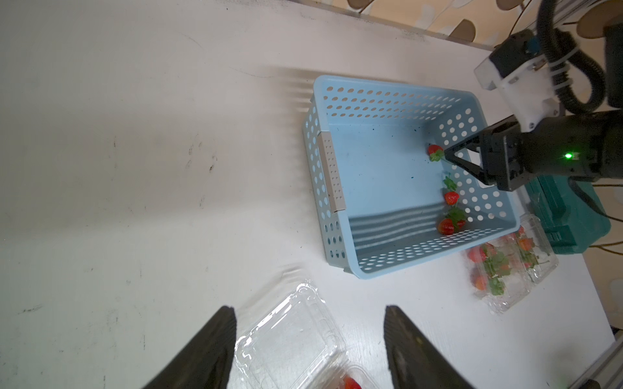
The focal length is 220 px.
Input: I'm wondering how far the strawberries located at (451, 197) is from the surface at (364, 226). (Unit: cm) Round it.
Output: 18 centimetres
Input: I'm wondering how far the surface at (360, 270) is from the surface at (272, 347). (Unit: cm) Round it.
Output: 13 centimetres
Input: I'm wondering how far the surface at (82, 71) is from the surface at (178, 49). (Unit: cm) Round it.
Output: 10 centimetres
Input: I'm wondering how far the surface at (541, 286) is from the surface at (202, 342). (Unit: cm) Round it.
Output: 62 centimetres
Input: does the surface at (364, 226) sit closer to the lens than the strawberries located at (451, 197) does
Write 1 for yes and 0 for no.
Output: 1
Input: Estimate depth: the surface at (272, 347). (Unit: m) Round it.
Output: 0.24 metres
